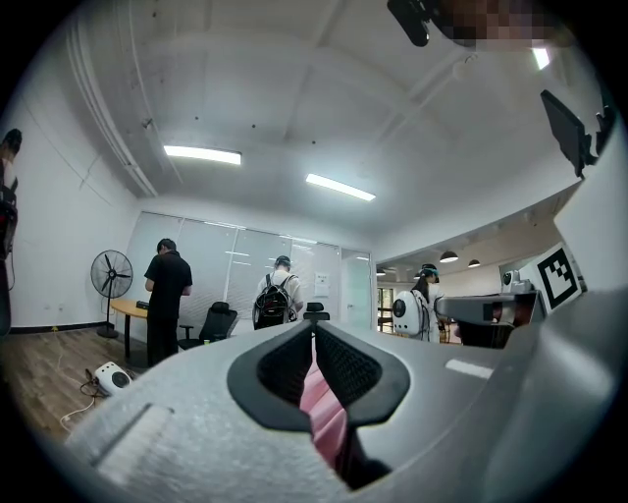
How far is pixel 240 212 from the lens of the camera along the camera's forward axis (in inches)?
112.81

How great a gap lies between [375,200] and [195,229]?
431.5 centimetres

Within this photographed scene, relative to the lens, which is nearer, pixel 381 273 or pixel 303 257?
pixel 303 257

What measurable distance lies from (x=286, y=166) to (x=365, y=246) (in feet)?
9.156

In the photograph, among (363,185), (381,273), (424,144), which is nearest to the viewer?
(424,144)

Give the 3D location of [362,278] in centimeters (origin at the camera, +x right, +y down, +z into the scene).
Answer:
(123.2, 72.4, 365.2)

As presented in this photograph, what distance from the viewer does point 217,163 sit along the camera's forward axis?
2625 millimetres

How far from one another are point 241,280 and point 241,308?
0.509 metres

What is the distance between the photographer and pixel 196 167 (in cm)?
256.7

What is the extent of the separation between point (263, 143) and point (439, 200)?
3593 mm

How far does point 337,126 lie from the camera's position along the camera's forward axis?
2.092 m

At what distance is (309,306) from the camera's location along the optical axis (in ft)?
8.871

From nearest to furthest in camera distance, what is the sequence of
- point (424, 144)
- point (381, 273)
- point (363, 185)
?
point (424, 144) < point (363, 185) < point (381, 273)

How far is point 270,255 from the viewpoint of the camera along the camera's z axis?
111.88 inches

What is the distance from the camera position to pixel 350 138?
227.7 centimetres

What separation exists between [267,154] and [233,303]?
290.7cm

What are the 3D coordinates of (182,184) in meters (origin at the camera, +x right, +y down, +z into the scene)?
(-2.927, -1.464, 2.460)

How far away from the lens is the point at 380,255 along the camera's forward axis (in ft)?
12.363

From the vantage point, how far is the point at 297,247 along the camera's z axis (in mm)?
3124

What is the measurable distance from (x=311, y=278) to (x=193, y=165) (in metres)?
3.677

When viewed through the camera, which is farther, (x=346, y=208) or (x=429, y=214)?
(x=346, y=208)

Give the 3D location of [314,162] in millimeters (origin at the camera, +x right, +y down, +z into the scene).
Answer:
(0, -1825, 2812)
